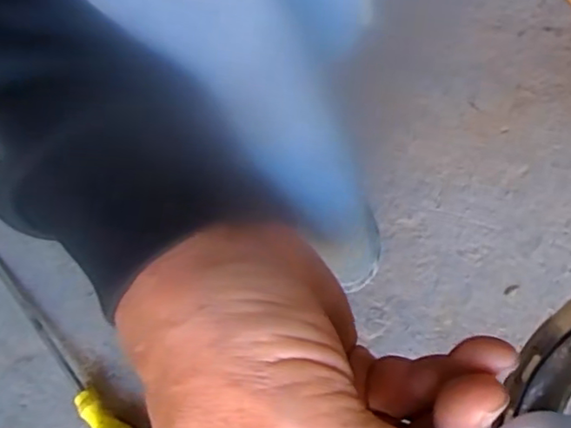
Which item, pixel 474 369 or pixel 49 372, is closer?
pixel 474 369

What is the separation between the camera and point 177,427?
0.498ft

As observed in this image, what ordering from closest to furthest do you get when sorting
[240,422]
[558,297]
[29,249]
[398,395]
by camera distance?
[240,422] < [398,395] < [558,297] < [29,249]

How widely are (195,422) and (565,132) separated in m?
0.416

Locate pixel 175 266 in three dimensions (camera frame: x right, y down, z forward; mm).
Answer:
(-28, 14, 159)

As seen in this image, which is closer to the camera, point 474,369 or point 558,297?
point 474,369

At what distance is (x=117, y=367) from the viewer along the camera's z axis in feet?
1.410

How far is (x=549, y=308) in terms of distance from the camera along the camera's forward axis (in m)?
0.413

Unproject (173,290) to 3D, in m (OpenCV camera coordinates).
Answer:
(-0.028, 0.020, 0.155)

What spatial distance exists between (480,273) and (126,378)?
26.1cm

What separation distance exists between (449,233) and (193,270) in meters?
0.321

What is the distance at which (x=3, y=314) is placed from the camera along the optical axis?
447 mm

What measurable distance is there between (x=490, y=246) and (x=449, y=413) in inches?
11.84

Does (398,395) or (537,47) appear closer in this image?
(398,395)

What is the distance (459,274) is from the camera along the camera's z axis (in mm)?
430

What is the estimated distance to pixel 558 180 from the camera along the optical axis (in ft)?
1.486

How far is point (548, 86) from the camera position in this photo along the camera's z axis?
0.489 metres

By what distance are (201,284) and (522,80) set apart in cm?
42.4

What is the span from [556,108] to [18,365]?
1.469 feet

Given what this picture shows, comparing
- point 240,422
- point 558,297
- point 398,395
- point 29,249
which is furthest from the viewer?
point 29,249

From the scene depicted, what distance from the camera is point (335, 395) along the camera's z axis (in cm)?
14.6

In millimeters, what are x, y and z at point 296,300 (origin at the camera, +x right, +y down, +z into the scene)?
(3, 23, 156)

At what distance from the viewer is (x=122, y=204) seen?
179 mm
